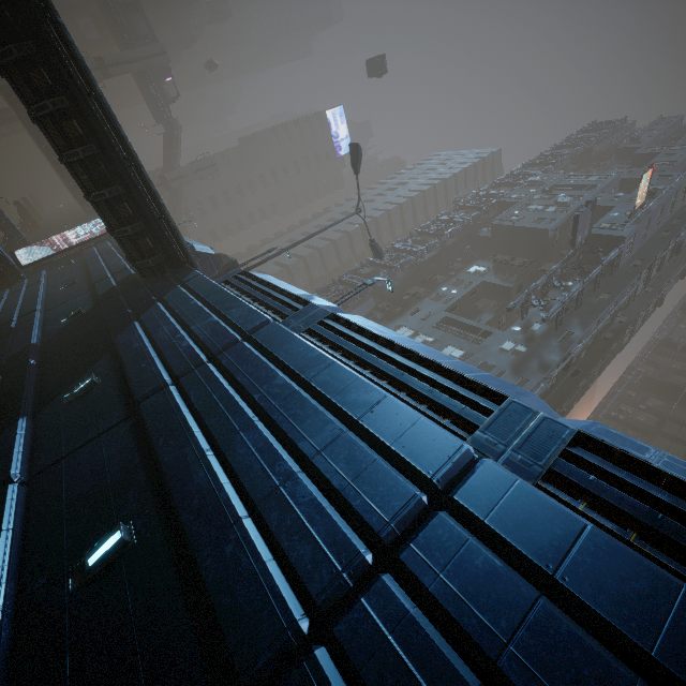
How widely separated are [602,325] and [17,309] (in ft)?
124

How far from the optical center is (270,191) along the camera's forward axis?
249ft

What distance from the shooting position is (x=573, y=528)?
3.57 m

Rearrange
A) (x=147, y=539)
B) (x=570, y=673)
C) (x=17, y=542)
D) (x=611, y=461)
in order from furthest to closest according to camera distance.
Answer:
(x=17, y=542) > (x=147, y=539) > (x=611, y=461) > (x=570, y=673)

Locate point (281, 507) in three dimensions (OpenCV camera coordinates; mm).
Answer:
(-832, 2222, 4633)

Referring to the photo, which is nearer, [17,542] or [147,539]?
[147,539]

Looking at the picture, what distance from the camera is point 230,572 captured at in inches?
163

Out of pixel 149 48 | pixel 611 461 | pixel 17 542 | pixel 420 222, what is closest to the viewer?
pixel 611 461

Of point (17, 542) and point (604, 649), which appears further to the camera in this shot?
point (17, 542)

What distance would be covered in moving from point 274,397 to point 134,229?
10696mm

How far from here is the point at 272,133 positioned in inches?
2906

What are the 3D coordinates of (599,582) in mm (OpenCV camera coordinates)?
(2387, 2228, 3189)

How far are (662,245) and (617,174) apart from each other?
1247 centimetres

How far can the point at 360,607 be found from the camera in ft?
11.6

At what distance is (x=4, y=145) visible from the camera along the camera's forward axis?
2763 inches

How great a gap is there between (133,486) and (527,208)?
141ft

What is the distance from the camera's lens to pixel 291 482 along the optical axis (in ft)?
16.0

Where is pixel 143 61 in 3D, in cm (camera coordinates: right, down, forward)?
(-2639, -3714, 4528)

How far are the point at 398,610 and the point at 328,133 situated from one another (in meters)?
91.9

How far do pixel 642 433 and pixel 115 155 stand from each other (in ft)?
193

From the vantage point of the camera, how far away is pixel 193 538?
182 inches

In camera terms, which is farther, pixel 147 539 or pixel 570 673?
pixel 147 539

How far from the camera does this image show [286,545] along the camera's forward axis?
13.8 feet
